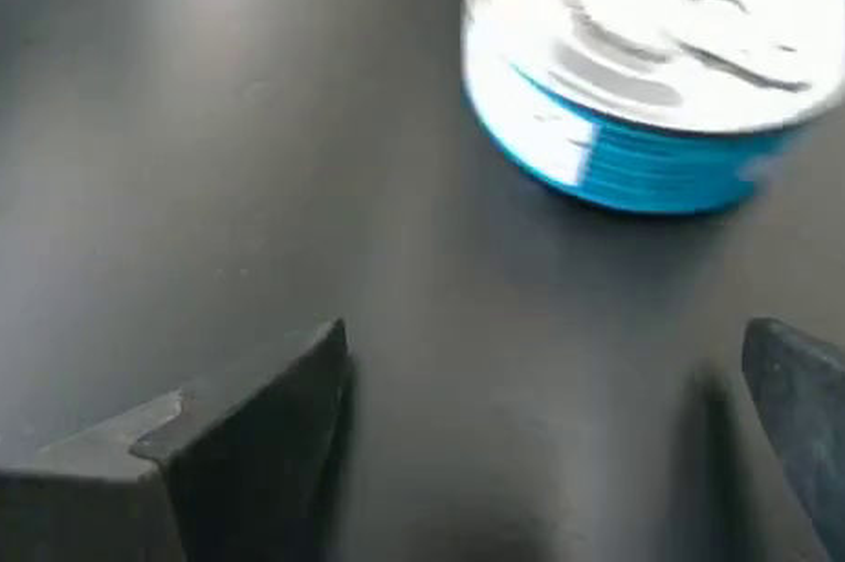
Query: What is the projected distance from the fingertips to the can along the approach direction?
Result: about 2.2 centimetres
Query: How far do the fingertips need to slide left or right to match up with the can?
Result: right by 2.4 centimetres
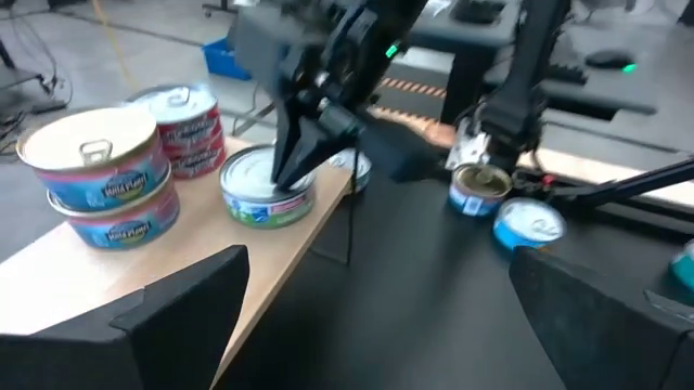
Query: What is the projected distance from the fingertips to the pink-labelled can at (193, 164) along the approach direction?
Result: about 22.9 centimetres
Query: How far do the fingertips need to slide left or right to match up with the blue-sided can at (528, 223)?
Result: right by 23.5 centimetres
